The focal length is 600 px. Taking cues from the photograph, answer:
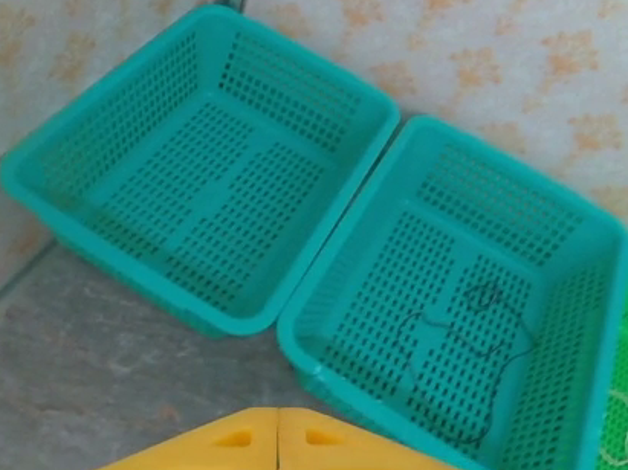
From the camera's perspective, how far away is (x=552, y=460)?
0.502 metres

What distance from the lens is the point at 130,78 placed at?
0.576 m

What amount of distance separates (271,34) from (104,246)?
33.7cm

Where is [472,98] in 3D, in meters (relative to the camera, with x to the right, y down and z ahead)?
(0.176, -0.153, 0.677)

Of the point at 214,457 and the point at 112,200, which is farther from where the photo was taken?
the point at 112,200

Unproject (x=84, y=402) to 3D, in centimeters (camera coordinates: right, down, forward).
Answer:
(-19.1, 13.9, 49.1)

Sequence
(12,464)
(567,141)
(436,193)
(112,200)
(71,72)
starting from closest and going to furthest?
(12,464) → (71,72) → (112,200) → (567,141) → (436,193)

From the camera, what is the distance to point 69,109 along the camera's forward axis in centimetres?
52.2

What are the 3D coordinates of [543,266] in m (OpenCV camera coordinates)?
(0.262, 0.035, 0.710)

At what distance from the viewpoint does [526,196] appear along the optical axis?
67.5cm

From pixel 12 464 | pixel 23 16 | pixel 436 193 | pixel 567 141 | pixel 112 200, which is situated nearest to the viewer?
pixel 23 16

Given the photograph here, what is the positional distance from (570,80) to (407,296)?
10.87 inches

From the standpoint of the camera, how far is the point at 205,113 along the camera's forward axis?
2.337ft

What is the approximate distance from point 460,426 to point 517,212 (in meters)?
0.249

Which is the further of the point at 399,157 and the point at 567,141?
the point at 567,141

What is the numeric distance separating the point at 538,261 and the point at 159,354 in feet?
1.443

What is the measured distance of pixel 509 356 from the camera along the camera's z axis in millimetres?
642

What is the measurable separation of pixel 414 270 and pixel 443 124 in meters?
0.165

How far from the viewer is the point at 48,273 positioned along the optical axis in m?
0.543

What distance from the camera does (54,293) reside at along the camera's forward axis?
534mm

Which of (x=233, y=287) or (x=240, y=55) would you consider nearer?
(x=233, y=287)

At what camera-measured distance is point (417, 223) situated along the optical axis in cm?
71.4

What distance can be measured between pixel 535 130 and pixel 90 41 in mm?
471
